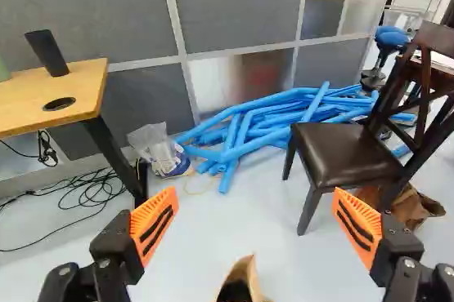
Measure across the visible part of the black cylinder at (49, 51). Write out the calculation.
Actual size ≈ 8.4 cm
Edges: (38, 57), (58, 47)
Size in the image = √((58 − 38)² + (57 − 47)²) = 22 px
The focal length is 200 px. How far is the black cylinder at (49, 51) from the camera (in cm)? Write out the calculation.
Distance = focal length × actual size / size in the image = 200 × 8.4 / 22 = 76.4 cm
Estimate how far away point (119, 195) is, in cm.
119.6
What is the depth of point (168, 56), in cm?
115.4
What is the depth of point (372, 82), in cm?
206.7
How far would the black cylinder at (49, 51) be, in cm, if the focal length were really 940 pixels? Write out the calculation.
Distance = focal length × actual size / size in the image = 940 × 8.4 / 22 = 358.9 cm
